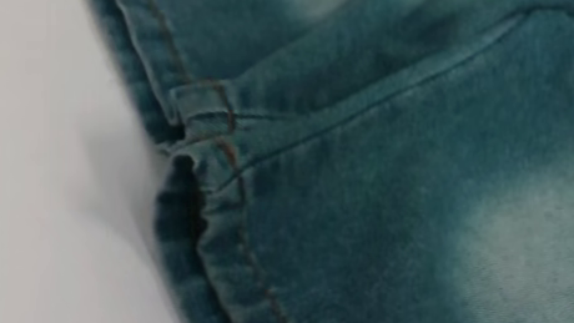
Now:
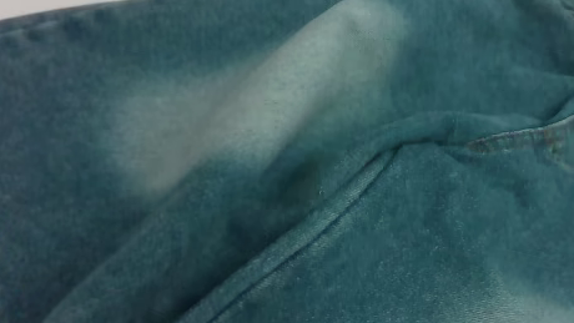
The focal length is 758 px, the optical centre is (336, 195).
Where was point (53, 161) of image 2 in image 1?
out of view
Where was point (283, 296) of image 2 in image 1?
[421, 109]
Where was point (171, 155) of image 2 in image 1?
out of view
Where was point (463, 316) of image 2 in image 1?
out of view
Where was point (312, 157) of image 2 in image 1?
[450, 12]
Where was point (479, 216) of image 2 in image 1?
out of view
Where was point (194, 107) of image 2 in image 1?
out of view
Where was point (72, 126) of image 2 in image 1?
out of view
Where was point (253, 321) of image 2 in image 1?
[395, 122]
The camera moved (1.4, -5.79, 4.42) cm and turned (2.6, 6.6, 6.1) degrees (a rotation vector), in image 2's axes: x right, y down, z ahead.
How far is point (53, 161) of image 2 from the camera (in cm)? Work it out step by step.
Match in image 1: out of view, so can't triangulate
Depth ≈ 28.3 cm
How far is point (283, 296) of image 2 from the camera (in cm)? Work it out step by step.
Match in image 1: (421, 109)
Lens distortion: small
Without the rotation = (421, 109) rotated by (-2.6, -6.6, -6.1) degrees = (326, 140)
Shift in y = 140 - 296 = -156 px
Pixels from centre = 140 - 195 = -55 px
Depth = (focal length · move down - pixels from centre · move ahead) / shift = (758 · (-5.79) - (-55) · 4.42) / (-156) = (-4388.82 - (-243.1)) / (-156) = -4145.72 / (-156) = 26.6 cm
